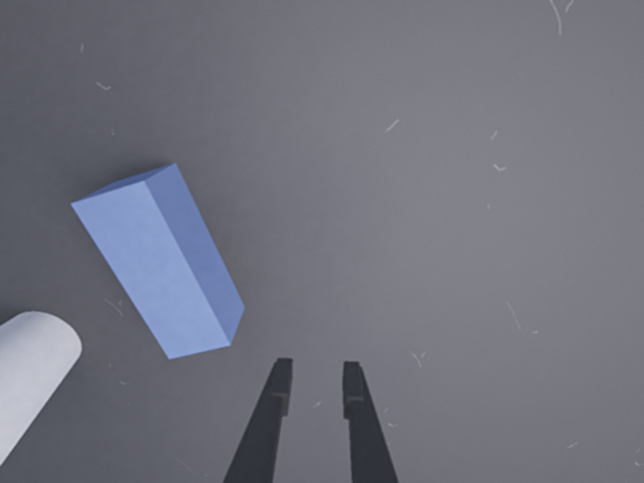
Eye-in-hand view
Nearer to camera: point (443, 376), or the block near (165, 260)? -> the block near (165, 260)
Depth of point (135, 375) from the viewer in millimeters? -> 274 mm
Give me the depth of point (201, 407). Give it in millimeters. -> 287 mm
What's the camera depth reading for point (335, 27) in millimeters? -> 171 mm
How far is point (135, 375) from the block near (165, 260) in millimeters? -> 144 mm
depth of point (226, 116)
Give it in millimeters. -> 190 mm
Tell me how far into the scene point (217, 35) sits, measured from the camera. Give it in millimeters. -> 174 mm
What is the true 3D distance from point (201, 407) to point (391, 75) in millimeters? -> 277 mm
